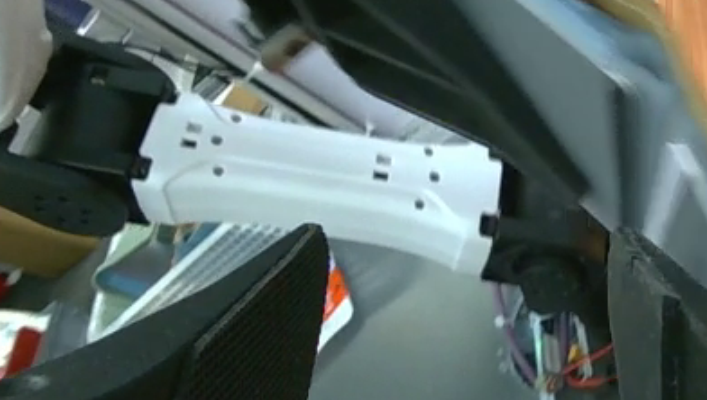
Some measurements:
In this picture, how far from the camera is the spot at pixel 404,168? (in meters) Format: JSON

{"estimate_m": 0.44}

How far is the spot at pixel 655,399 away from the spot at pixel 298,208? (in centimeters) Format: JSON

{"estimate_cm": 34}

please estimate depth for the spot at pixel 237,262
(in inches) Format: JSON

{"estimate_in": 35}

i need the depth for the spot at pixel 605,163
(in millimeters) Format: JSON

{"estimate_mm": 161}

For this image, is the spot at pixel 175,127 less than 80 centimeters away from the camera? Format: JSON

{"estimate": true}

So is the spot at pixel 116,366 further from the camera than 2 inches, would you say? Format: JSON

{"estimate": true}

